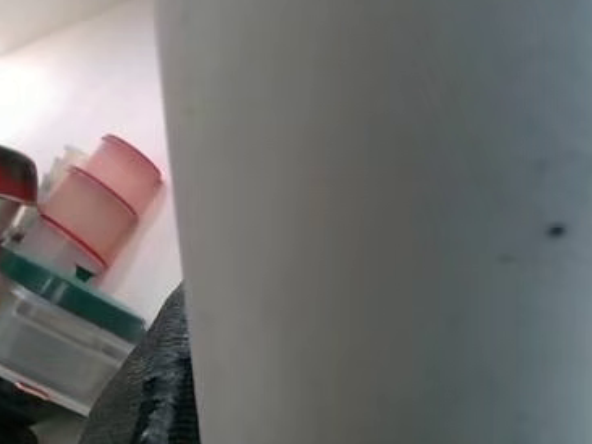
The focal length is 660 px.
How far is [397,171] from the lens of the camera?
0.181 feet

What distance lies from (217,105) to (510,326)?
0.109 ft

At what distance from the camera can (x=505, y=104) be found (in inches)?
2.14

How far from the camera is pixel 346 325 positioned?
0.060 metres

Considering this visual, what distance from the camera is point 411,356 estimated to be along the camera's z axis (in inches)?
2.37

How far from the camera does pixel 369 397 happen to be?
0.204 ft

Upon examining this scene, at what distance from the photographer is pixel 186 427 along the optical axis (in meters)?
0.067

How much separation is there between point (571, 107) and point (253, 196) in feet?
0.095

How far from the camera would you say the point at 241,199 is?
0.062 metres

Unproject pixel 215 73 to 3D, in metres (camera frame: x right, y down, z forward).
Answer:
(-0.007, -0.014, 0.060)

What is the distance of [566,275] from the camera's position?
2.36 inches

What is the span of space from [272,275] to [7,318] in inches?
51.48

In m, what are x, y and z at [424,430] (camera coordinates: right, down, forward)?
(0.012, 0.020, 0.063)

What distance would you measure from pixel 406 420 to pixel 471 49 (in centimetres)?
3.4

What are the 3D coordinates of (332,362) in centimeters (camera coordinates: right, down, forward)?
(0.3, 1.3, 6.2)

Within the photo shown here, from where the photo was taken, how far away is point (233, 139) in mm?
61

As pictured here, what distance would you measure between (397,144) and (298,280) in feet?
0.050
